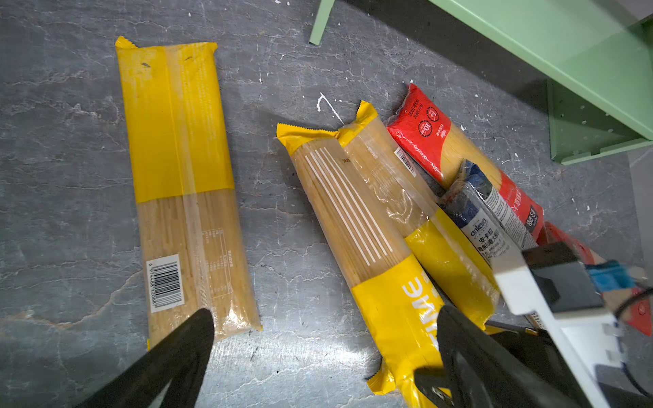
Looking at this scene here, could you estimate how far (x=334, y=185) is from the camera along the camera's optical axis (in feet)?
0.69

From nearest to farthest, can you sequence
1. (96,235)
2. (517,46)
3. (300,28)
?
(96,235)
(517,46)
(300,28)

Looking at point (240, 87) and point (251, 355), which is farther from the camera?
point (240, 87)

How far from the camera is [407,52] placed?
361mm

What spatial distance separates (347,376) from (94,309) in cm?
24.4

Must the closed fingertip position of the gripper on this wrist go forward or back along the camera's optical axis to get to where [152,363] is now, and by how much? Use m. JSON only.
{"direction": "back", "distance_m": 0.028}

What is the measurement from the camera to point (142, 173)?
198 mm

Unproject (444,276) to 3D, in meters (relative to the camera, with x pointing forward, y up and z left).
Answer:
(0.285, -0.097, -0.147)

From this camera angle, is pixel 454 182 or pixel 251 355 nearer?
pixel 251 355

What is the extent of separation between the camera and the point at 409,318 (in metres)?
0.19

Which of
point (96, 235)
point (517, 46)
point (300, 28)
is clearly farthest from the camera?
point (300, 28)

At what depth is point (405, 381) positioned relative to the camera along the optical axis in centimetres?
19.2

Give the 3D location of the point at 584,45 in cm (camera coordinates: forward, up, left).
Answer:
(28.9, 17.6, -32.8)

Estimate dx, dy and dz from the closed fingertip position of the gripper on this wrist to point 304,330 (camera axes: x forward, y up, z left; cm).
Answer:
(14.8, -8.5, 2.2)

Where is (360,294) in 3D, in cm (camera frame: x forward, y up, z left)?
(20.3, -8.4, -3.0)

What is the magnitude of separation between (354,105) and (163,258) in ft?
0.88

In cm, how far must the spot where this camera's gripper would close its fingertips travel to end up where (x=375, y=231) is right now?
11.7

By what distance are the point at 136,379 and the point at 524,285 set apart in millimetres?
194

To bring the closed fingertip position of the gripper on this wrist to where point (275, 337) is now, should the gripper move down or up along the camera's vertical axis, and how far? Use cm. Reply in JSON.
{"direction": "down", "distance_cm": 8.6}

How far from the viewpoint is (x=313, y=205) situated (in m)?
0.22

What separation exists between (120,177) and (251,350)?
197 millimetres

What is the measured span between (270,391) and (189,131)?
0.805ft

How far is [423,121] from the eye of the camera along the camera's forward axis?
309 millimetres

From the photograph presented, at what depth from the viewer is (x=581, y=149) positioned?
0.40m

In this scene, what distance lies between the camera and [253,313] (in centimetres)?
21.3

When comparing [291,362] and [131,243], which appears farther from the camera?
[291,362]

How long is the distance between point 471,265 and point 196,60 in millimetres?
375
